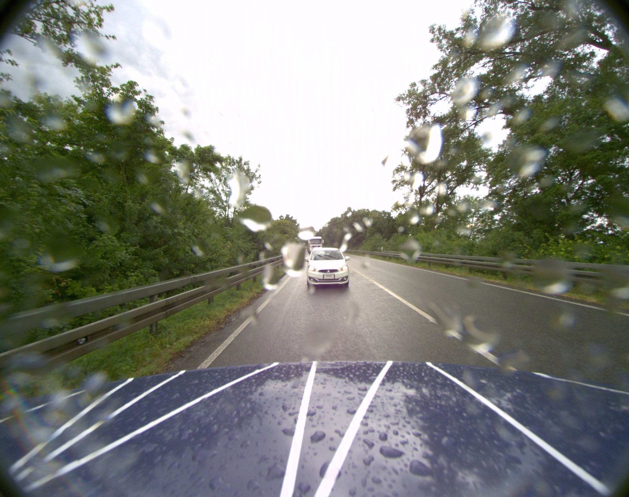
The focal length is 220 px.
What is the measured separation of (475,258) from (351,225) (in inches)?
1504

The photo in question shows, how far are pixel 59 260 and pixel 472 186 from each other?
44895mm

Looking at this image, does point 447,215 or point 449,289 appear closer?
point 449,289

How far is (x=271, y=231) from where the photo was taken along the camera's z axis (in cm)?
3616

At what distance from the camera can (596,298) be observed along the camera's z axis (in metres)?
6.33

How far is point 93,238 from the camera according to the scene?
579cm

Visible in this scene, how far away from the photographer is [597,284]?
18.5 ft

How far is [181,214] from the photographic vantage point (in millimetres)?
8907

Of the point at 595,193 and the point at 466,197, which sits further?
the point at 466,197

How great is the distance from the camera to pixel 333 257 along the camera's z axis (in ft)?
33.4

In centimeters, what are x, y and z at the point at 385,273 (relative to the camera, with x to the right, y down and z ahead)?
(397, 128, 1261)

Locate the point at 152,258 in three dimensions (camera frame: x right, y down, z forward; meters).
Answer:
(-4.73, 0.23, 6.39)

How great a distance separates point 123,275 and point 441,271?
1369cm

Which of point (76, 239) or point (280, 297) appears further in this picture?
point (280, 297)

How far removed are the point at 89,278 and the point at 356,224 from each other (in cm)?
4756

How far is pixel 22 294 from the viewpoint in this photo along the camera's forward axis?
10.6 feet

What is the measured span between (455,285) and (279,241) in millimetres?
24455

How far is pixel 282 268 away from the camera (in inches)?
623

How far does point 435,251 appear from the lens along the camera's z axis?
57.0 feet

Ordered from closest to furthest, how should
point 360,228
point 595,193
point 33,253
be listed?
1. point 33,253
2. point 595,193
3. point 360,228

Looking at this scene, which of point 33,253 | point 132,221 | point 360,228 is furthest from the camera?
point 360,228

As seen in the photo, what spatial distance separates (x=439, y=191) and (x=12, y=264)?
137 ft

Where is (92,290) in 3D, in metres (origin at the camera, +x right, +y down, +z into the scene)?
(-4.96, 0.87, 4.90)
